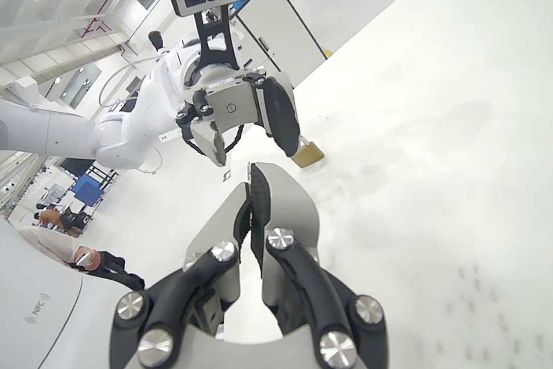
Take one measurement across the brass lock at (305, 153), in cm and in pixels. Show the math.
Real size ≈ 4.1 cm
Edges: (296, 163), (315, 144)
Size in the image = √((315 - 296)² + (163 - 144)²) = 27 px
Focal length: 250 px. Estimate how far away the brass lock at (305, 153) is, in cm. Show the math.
Distance = focal length · real size / size in the image = 250 · 4.1 / 27 = 38.0 cm
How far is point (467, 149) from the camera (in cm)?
22.7
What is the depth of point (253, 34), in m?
2.060
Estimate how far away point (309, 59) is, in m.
2.231
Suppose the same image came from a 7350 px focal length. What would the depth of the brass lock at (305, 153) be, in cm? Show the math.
Distance = focal length · real size / size in the image = 7350 · 4.1 / 27 = 1116.1 cm
